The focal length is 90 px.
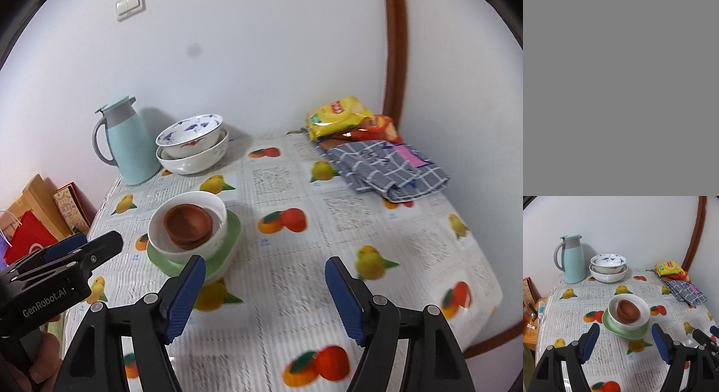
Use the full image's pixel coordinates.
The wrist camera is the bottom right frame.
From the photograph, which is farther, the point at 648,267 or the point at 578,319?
the point at 648,267

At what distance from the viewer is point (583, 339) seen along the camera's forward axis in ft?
0.26

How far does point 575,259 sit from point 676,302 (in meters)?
0.53

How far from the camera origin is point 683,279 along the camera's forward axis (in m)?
0.53

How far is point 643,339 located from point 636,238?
540 mm

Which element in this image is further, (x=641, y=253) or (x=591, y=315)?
(x=641, y=253)

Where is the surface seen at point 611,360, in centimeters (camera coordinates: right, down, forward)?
(-2.9, 17.8, 20.2)

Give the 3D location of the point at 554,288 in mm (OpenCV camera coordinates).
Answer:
(-345, -36, 386)

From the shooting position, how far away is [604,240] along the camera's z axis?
461 mm

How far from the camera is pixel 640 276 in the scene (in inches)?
21.53

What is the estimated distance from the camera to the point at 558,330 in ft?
0.79

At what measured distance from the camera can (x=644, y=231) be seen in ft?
1.52

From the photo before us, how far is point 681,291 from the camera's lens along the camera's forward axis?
0.40m

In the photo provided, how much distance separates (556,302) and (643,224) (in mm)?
620

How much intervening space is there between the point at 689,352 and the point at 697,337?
0.245 feet

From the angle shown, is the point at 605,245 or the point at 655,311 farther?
the point at 605,245

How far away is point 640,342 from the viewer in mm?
254
